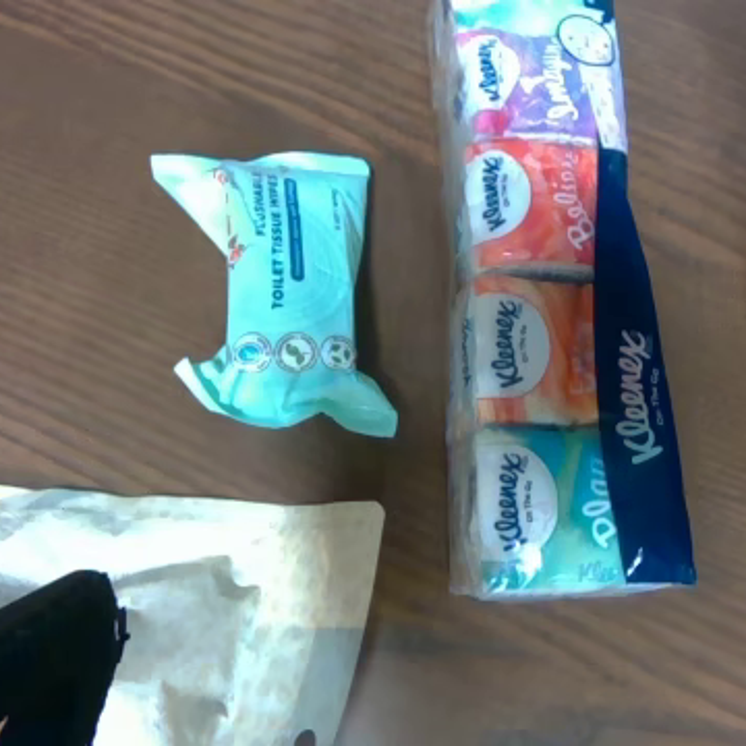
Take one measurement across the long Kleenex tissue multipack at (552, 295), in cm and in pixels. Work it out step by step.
Actual size: about 6.8 cm
Endpoints: (454, 300), (649, 292)
Size in pixels = sqrt((649 - 454)^2 + (300 - 292)^2) = 195 px
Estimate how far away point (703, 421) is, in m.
0.284
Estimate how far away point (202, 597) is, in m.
0.232
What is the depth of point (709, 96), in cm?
33.8
